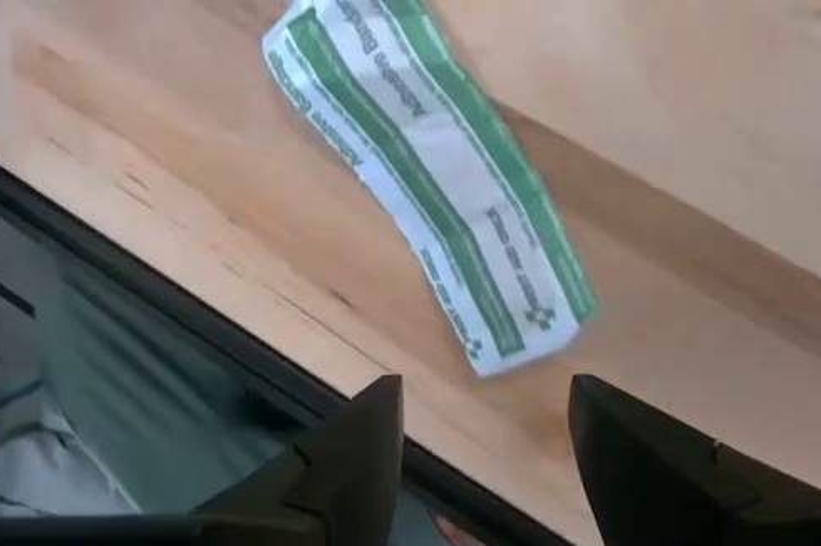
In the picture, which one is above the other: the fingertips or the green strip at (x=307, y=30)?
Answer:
The green strip at (x=307, y=30).
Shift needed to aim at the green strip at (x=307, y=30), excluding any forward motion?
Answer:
39mm left, then 69mm up.
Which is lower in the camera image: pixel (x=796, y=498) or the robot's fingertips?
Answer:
Pixel (x=796, y=498).
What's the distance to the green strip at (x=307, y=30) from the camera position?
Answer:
112mm.
